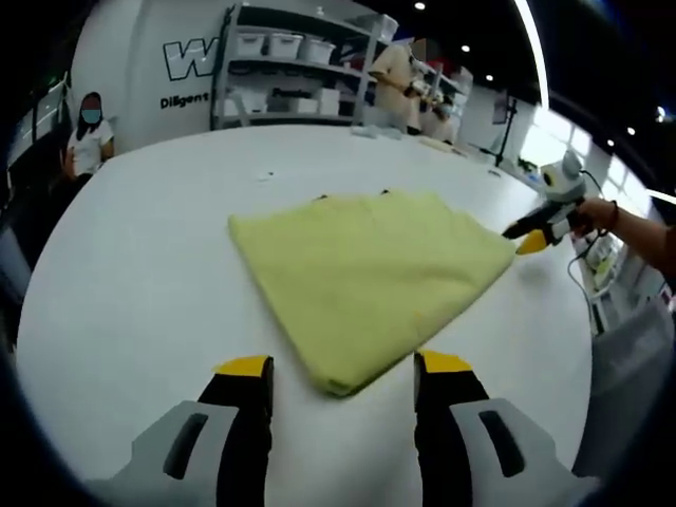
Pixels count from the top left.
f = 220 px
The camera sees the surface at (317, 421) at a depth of 9.9 cm.
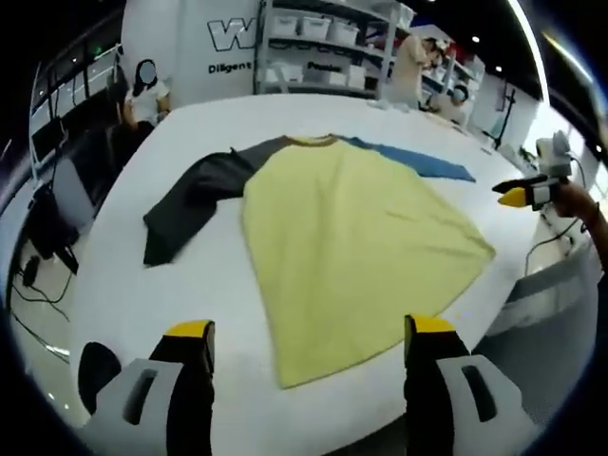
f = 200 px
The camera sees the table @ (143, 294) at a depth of 15.4 cm.
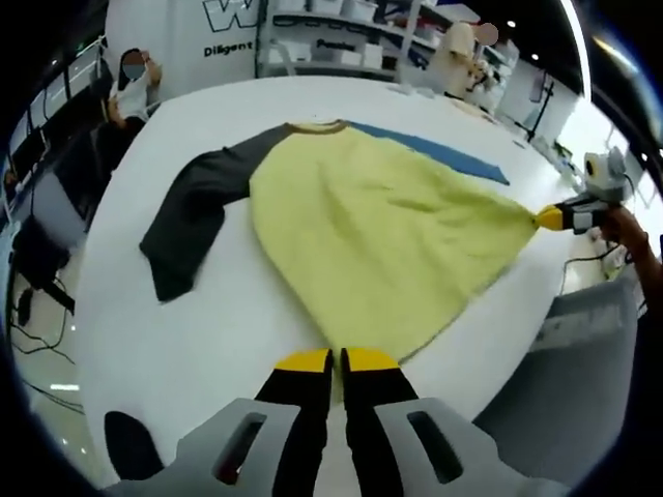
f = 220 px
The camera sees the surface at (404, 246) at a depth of 21.9 cm.
